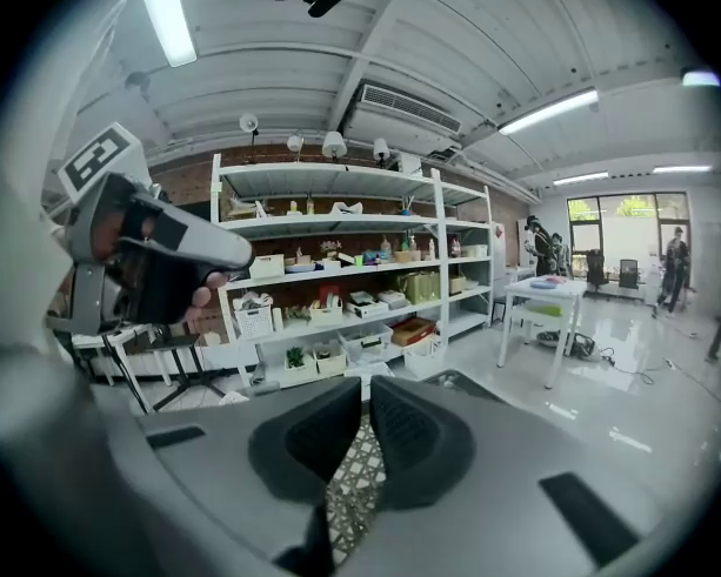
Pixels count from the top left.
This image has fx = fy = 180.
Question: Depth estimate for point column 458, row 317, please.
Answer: 227.6 centimetres

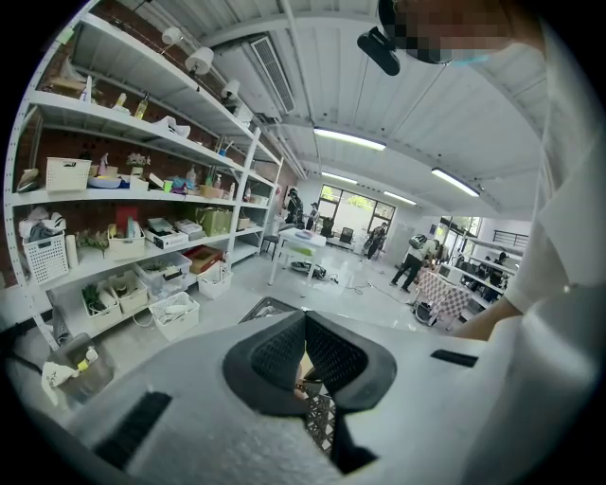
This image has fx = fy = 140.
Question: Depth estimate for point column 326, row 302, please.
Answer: 191.9 centimetres

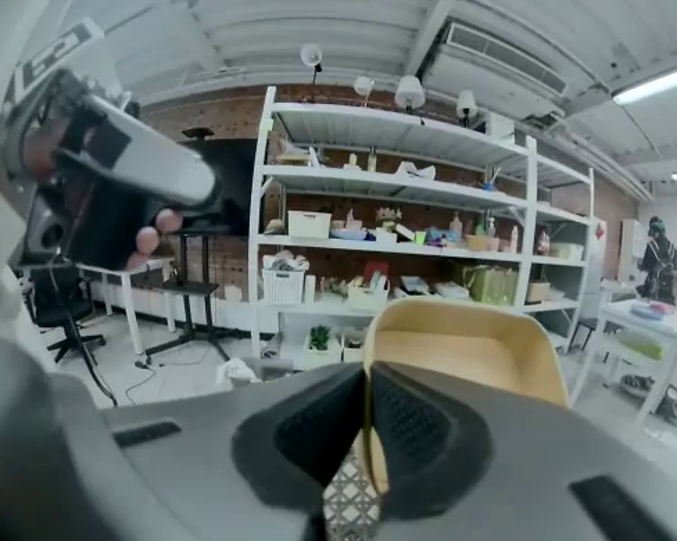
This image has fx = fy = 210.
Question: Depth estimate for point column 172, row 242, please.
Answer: 190.5 centimetres

